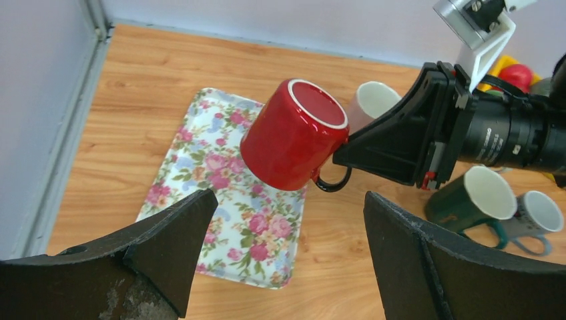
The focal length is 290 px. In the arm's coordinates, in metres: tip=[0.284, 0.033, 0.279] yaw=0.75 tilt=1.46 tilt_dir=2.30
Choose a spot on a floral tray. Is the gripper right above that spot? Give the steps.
Floral tray: at (248, 251)
Going straight down, the gripper lands at: (241, 282)
Gap right in the image ≈ 0.006 m
Gap up in the image ≈ 0.042 m
Image right, in the arm's axes = (cos(yaw), sin(yaw)) = (cos(0.75), sin(0.75)) = (0.732, 0.682)
Image up, in the arm's axes = (-sin(yaw), cos(yaw)) = (-0.682, 0.732)
Move = gap right · image right + gap up · image up = 0.006 · (0.732, 0.682) + 0.042 · (-0.682, 0.732) = (-0.024, 0.035) m
Target = tip + move = (0.284, 0.033) + (-0.024, 0.035) = (0.260, 0.068) m
Distance to move = √((-0.024)² + 0.035²) = 0.042 m
Lined up (within 0.02 m)? 0.042 ≥ 0.02, so no
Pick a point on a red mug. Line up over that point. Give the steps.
Red mug: at (298, 133)
Going straight down, the gripper lands at: (241, 282)
Gap right in the image ≈ 0.023 m
Gap up in the image ≈ 0.092 m
Image right, in the arm's axes = (cos(yaw), sin(yaw)) = (cos(0.75), sin(0.75)) = (0.732, 0.682)
Image up, in the arm's axes = (-sin(yaw), cos(yaw)) = (-0.682, 0.732)
Move = gap right · image right + gap up · image up = 0.023 · (0.732, 0.682) + 0.092 · (-0.682, 0.732) = (-0.046, 0.083) m
Target = tip + move = (0.284, 0.033) + (-0.046, 0.083) = (0.238, 0.116) m
Distance to move = √((-0.046)² + 0.083²) = 0.095 m
Already lined up (within 0.02 m)? 0.095 ≥ 0.02, so no
